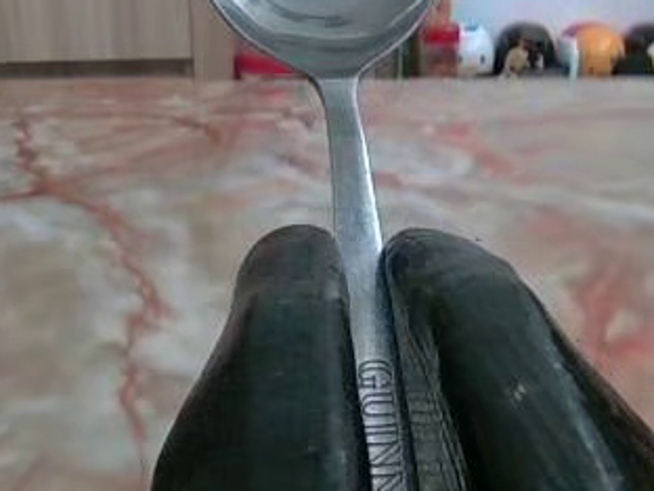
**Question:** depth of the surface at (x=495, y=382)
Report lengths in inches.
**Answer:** Approximately 3 inches.

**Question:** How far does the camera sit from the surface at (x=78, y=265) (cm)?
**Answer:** Around 45 centimeters.

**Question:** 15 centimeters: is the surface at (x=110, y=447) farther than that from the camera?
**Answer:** yes

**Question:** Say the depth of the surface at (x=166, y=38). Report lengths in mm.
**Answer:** Looks like 969 millimeters.

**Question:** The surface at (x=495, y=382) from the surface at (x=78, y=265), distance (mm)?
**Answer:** My estimate is 410 millimeters.

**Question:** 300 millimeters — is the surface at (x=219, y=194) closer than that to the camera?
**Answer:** no

